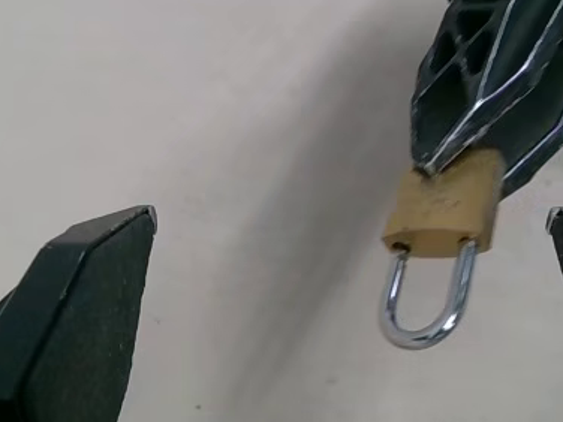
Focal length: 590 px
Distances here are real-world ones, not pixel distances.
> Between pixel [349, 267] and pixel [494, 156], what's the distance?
4.4 in
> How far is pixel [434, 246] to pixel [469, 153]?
0.8 in
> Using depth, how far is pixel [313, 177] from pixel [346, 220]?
1.0 in
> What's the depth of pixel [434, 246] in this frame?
4.7 in
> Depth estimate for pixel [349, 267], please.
8.7 in
